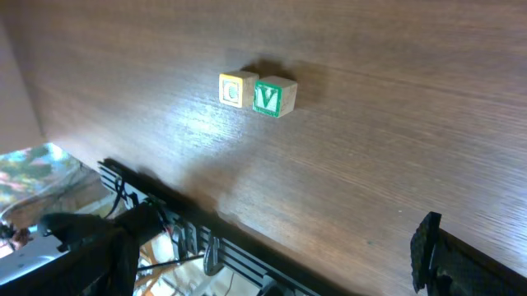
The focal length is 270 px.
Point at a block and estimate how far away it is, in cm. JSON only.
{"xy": [275, 89], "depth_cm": 24.1}
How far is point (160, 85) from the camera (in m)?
0.381
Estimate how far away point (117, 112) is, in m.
0.478
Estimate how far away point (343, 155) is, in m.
0.259
